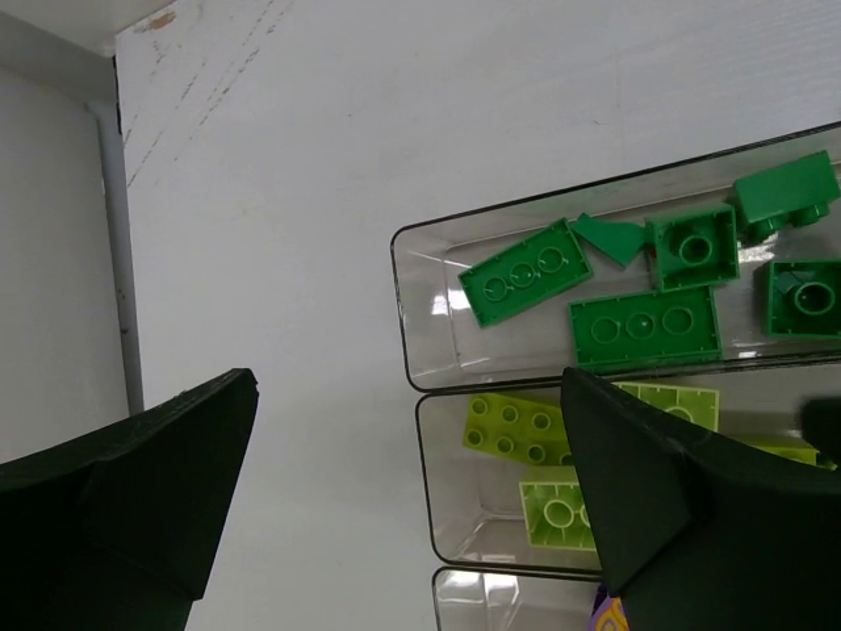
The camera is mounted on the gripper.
**The dark green lego at x=544, y=263 is to the right of the end effector, true?**
yep

**Going 20 centimeters along the direction the fingers point: short of the dark green lego at x=544, y=263 still?**
nope

